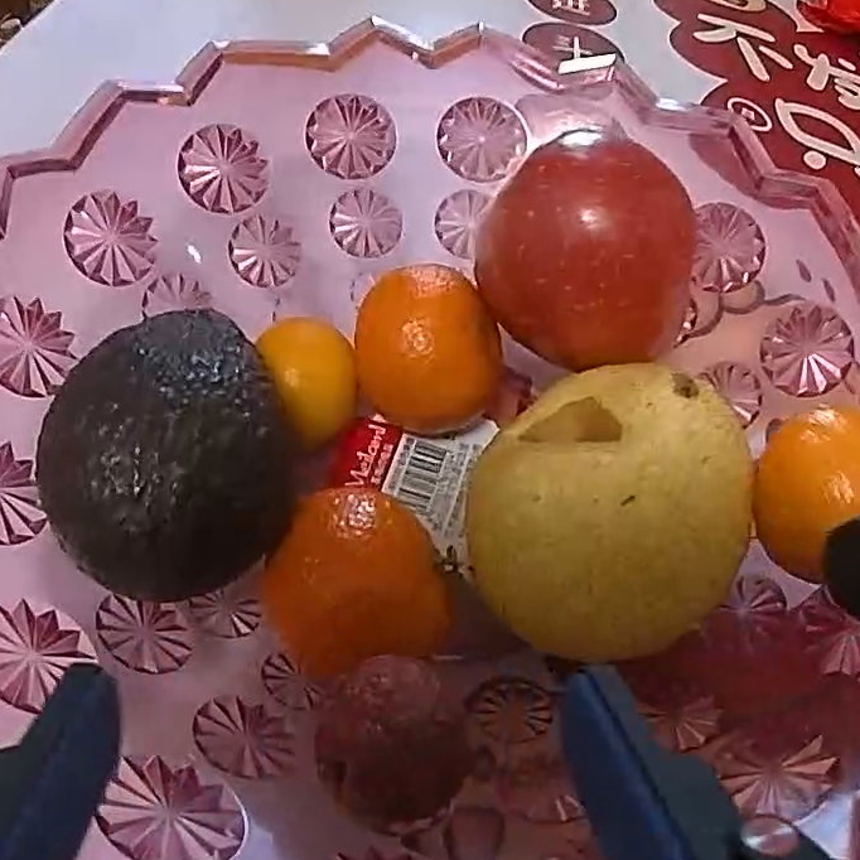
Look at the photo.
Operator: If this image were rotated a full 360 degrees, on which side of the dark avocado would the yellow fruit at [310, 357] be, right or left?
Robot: Right
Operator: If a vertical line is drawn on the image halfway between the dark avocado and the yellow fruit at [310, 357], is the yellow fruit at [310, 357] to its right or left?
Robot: Right
